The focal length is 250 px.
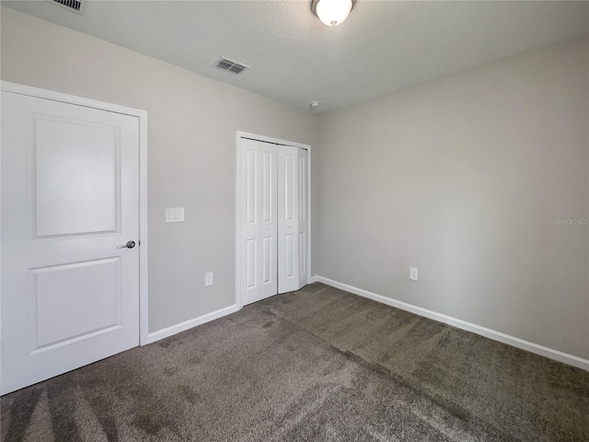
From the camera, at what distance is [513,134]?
218cm

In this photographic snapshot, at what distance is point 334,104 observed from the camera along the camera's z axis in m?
3.32

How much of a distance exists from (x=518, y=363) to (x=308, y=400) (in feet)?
5.63

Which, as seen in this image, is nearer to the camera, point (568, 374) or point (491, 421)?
point (491, 421)

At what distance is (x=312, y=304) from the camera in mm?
3074

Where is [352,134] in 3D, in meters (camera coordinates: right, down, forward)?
(0.77, -1.14, 3.34)

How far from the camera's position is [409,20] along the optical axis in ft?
5.72

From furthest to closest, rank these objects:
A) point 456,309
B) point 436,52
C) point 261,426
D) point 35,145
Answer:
point 456,309 → point 436,52 → point 35,145 → point 261,426

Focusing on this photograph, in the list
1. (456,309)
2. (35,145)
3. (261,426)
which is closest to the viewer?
(261,426)

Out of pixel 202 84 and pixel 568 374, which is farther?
pixel 202 84

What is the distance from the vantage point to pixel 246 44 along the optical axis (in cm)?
203

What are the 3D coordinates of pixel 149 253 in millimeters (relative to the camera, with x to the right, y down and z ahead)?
(-1303, 294, 2268)

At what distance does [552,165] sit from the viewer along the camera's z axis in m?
2.01

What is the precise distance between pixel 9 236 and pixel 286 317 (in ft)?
7.56

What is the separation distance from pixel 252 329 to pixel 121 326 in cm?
113

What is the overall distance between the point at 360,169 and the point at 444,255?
4.62 feet

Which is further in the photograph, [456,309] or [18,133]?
[456,309]

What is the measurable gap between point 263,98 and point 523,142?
262 cm

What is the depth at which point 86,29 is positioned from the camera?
72.9 inches

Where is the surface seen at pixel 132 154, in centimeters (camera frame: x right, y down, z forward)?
(-137, -56, 213)

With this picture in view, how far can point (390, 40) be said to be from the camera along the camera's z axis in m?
1.96

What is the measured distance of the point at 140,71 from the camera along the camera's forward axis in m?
2.17

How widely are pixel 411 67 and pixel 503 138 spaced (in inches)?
41.0
